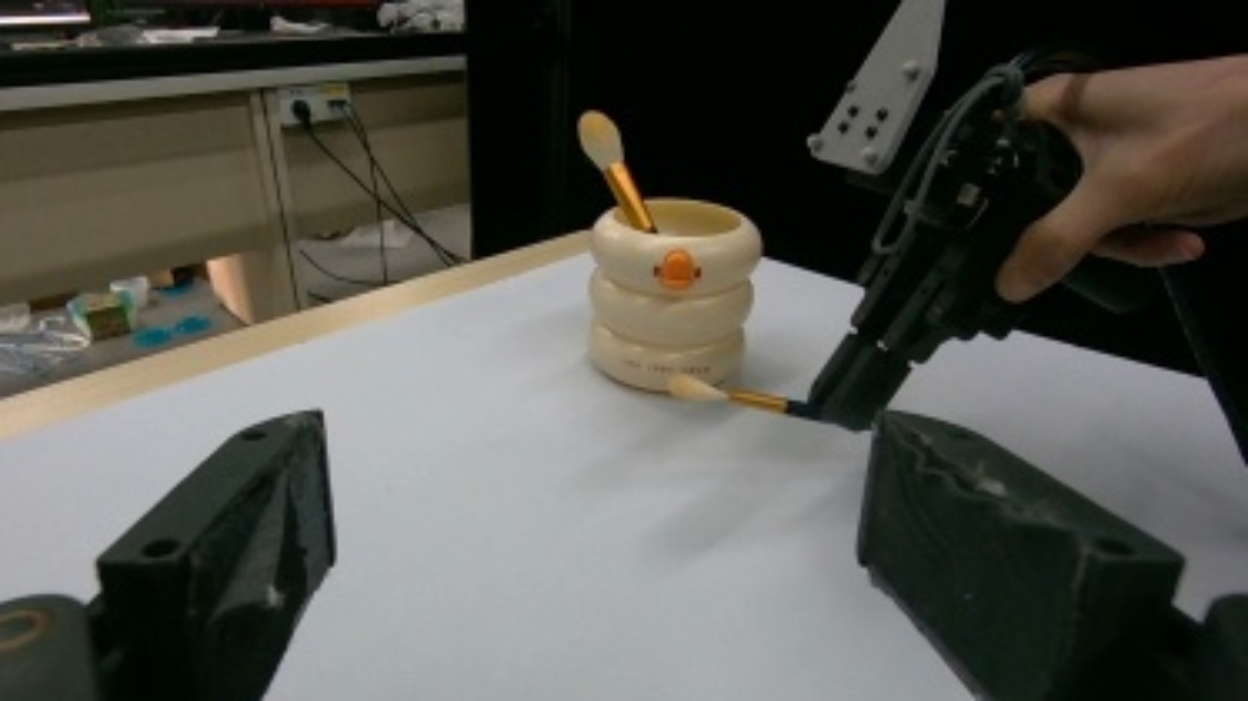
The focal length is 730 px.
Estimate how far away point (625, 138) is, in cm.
129.1
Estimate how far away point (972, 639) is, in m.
0.079
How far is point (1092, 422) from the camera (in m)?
0.428
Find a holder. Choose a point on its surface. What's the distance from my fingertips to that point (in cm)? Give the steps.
Where the fingertips would meet: at (603, 449), depth ≈ 11.4 cm
Holder: at (675, 298), depth ≈ 41.0 cm
Forward = object depth − fingertip depth = 41.0 − 11.4 = 29.6 cm
Right of the fingertips ≈ 6.6 cm
Down from the fingertips ≈ -6.5 cm
Straight-line distance = √(forward² + right² + down²) = √(29.6² + 6.6² + (-6.5)²) = 31.0 cm
